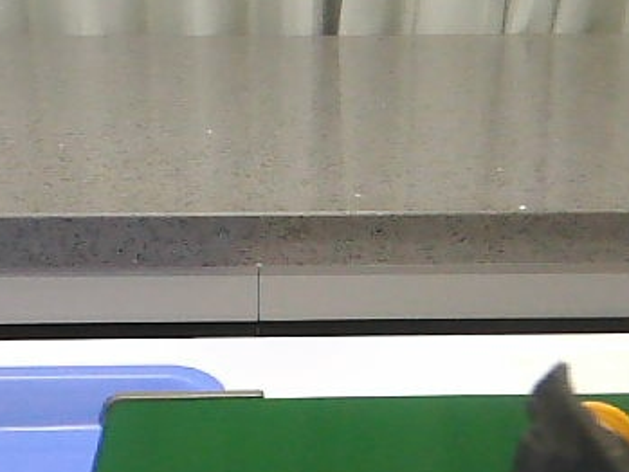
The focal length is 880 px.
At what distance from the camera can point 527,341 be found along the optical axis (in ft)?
2.043

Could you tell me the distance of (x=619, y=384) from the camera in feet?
1.890

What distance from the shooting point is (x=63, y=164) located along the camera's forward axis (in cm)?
67.6

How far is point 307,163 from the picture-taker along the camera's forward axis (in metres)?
0.692

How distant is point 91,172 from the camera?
66.0 cm

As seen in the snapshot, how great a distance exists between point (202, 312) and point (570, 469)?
1.743 feet

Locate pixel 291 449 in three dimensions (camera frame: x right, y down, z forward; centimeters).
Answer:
(-1.1, 9.7, 39.9)

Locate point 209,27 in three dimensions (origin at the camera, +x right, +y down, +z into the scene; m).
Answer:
(-0.133, -0.264, 1.122)

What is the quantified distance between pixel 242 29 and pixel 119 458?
0.849m

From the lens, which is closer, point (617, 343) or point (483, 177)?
point (617, 343)

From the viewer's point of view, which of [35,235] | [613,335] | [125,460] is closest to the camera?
[125,460]

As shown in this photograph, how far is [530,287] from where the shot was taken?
0.615 m

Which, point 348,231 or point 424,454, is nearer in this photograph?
point 424,454

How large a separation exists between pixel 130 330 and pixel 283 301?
0.367 ft

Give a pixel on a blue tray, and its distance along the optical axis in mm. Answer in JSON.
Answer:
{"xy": [27, 460], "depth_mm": 489}

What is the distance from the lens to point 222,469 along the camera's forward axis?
15.18 inches

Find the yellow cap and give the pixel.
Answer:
(608, 422)

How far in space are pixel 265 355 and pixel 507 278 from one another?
173 mm

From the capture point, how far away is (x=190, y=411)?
423 millimetres
